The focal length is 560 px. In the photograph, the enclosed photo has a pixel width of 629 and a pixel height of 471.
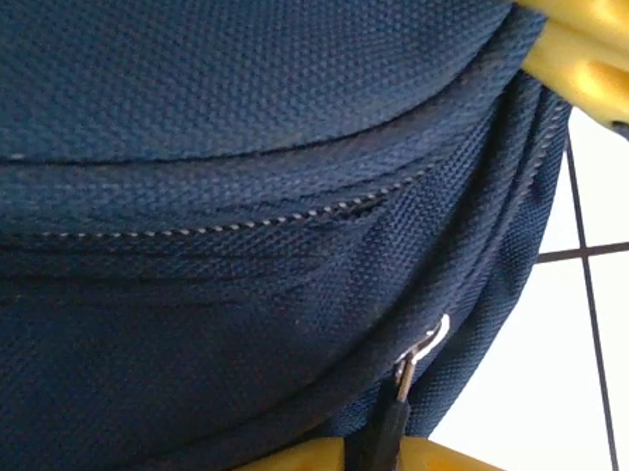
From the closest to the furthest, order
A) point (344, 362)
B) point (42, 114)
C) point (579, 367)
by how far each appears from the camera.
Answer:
1. point (42, 114)
2. point (344, 362)
3. point (579, 367)

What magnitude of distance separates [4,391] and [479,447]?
0.16 m

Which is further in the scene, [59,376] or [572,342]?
[572,342]

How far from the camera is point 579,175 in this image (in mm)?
218

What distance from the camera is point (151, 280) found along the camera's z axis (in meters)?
0.07

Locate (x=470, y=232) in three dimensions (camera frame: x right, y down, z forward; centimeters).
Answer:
(2.4, 0.0, 8.4)

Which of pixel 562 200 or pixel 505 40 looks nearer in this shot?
pixel 505 40

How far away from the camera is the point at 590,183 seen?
8.62 inches

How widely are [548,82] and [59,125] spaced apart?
0.06 metres

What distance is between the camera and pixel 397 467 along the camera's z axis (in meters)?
0.08

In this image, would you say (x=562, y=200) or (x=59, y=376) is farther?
(x=562, y=200)

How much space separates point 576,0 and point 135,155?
4.7 cm

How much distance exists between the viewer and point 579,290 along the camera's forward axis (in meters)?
0.21

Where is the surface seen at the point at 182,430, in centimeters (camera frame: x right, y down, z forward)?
(-1.8, 2.7, 7.6)

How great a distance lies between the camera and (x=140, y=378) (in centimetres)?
7.3

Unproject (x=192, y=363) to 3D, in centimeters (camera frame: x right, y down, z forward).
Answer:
(-1.6, 1.7, 7.5)

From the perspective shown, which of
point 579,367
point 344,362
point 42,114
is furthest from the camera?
point 579,367

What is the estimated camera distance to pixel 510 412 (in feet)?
0.63

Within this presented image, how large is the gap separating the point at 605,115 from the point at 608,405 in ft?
0.57

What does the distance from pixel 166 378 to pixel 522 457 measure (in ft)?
0.54

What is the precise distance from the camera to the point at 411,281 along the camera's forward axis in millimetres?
84

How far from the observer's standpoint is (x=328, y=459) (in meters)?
0.08
